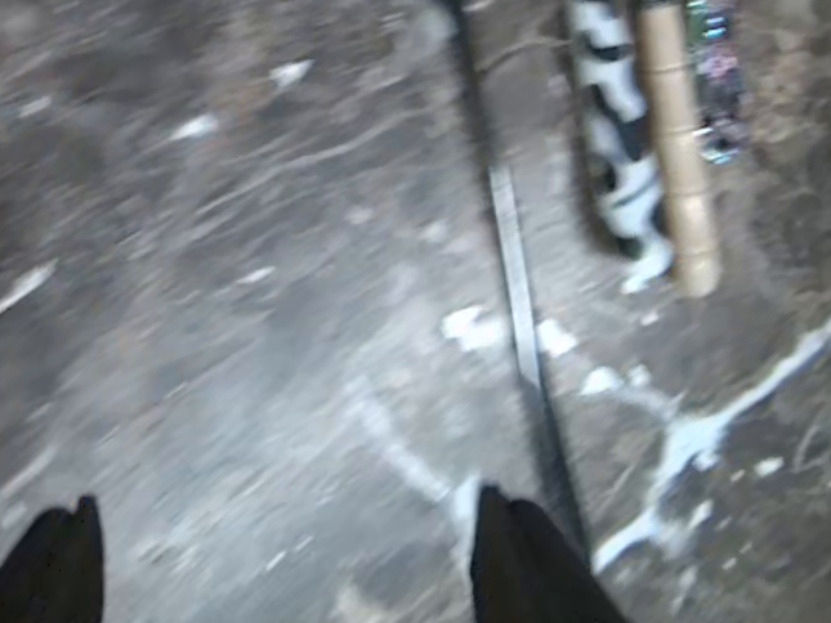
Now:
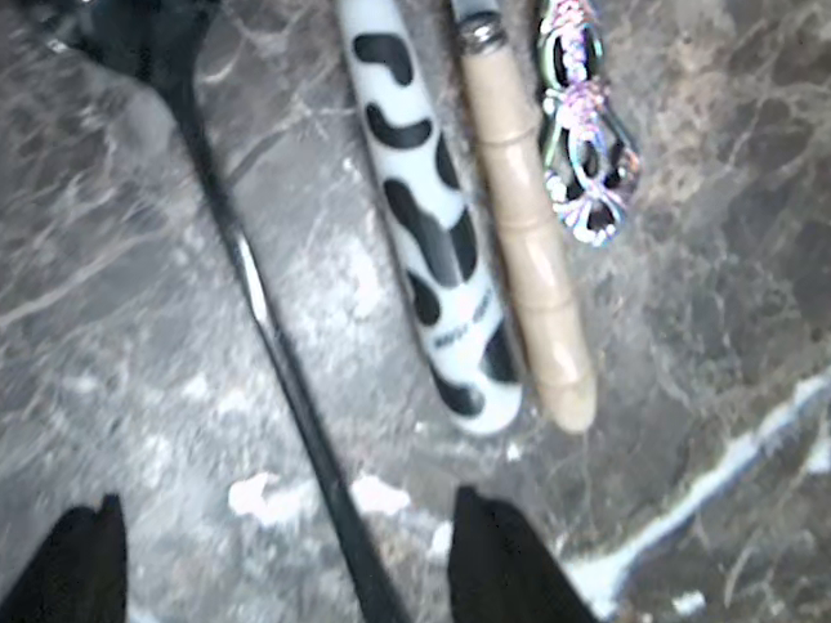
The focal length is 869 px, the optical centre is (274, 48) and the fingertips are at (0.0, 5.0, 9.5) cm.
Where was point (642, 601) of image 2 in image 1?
[734, 458]
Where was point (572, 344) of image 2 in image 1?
[705, 222]
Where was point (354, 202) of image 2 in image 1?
[557, 107]
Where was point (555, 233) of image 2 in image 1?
[696, 142]
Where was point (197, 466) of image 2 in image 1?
[427, 293]
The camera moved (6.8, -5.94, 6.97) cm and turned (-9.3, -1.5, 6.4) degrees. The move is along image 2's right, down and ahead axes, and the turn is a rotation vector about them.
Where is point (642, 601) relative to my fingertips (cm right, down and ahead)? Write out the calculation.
In image 1: (734, 458)
Lens distortion: small
Without the rotation = (734, 458) rotated by (9.3, 1.5, -6.4) degrees = (771, 250)
Shift in y = 250 - 601 = -351 px
Pixels from centre = 250 - 48 = 202 px
Depth = (focal length × move down - pixels from centre × move ahead) / shift = (869 × (-5.94) - 202 × 6.97) / (-351) = (-5161.86 - 1407.94) / (-351) = -6569.8 / (-351) = 18.7 cm
Right of the camera ≈ 8.0 cm
Down from the camera ≈ 11.2 cm
Offset = (right, down, depth) - fingertips = (8.0, 11.2, 18.7) - (0.0, 5.0, 9.5) = (8.0, 6.2, 9.2) cm
Would the fingertips close on that exact spot? no
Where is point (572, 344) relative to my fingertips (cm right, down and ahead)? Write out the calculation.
In image 1: (705, 222)
Lens distortion: small
Without the rotation = (705, 222) rotated by (9.3, 1.5, -6.4) degrees = (736, 30)
Shift in y = 30 - 344 = -314 px
Pixels from centre = 30 - 48 = -18 px
Depth = (focal length × move down - pixels from centre × move ahead) / shift = (869 × (-5.94) - (-18) × 6.97) / (-314) = (-5161.86 - (-125.46)) / (-314) = -5036.4 / (-314) = 16.0 cm
Right of the camera ≈ 5.5 cm
Down from the camera ≈ 5.2 cm
Offset = (right, down, depth) - fingertips = (5.5, 5.2, 16.0) - (0.0, 5.0, 9.5) = (5.5, 0.2, 6.5) cm
Would the fingertips close on that exact spot? no
